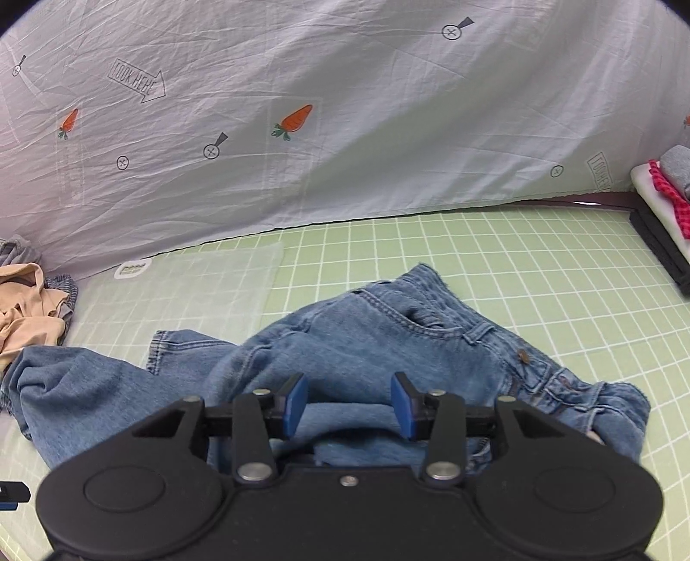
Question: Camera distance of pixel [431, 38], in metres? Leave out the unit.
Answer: 0.330

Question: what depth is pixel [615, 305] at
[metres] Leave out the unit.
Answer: 0.320

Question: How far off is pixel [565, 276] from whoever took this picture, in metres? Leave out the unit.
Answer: 0.371

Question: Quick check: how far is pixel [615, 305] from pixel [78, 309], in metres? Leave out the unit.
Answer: 0.883

